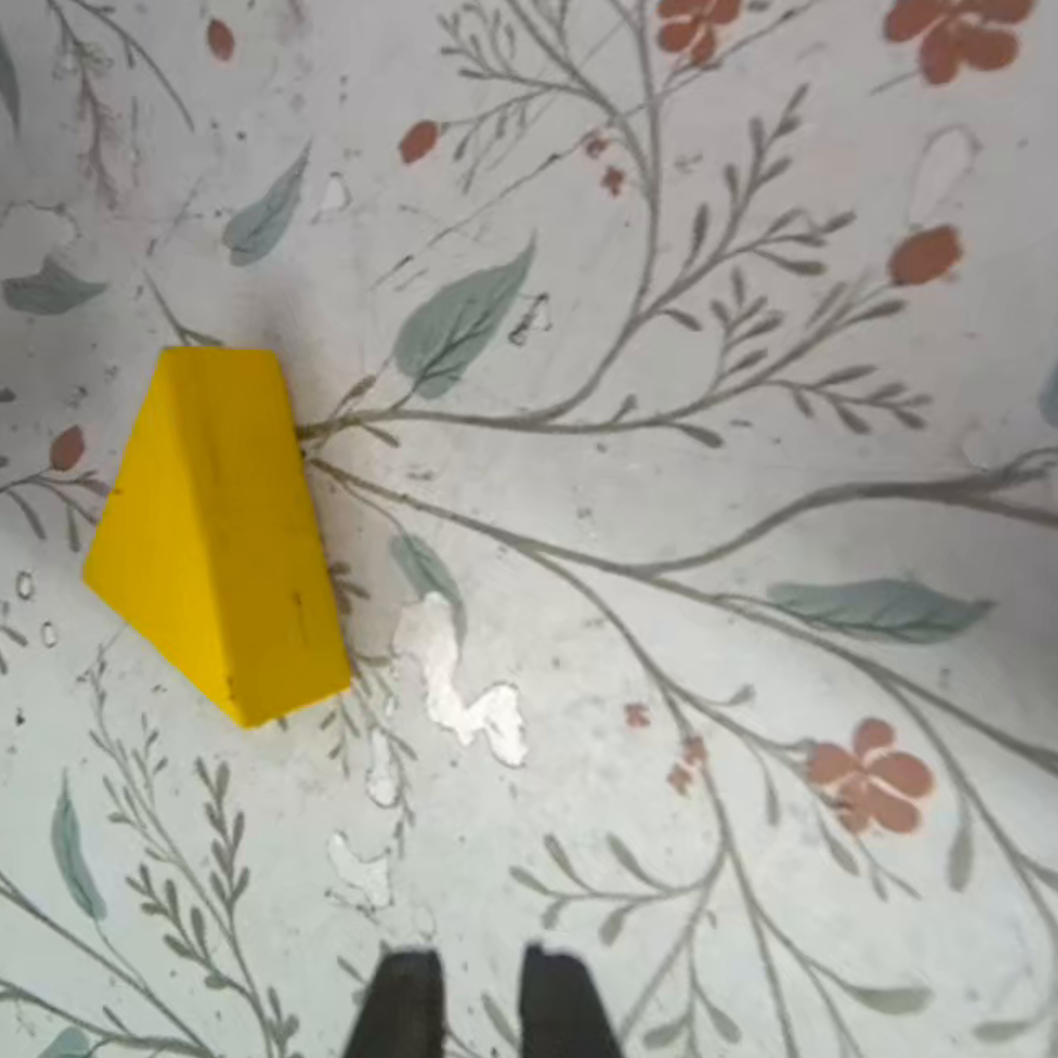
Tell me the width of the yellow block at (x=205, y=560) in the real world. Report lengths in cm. 3.8 cm.
